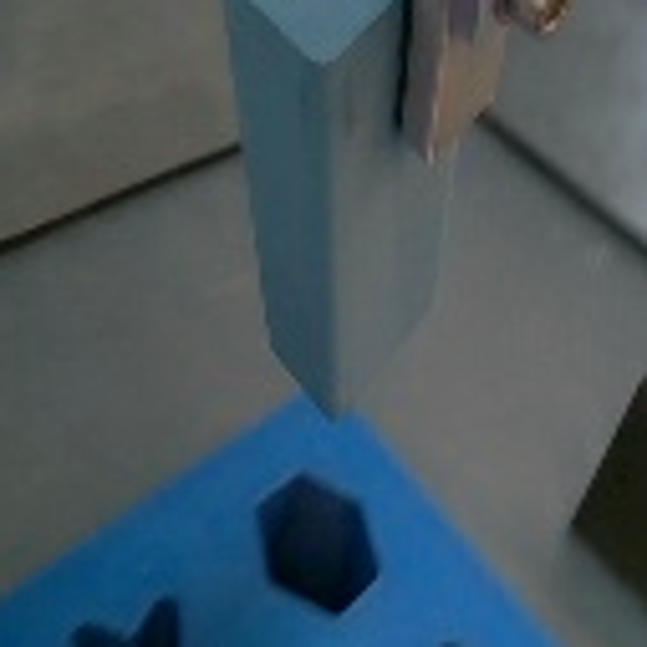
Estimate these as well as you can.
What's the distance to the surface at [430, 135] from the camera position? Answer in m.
0.130 m
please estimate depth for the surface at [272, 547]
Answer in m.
0.300 m
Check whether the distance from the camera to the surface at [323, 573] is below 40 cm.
yes
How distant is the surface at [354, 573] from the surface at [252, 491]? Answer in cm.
4.6 cm
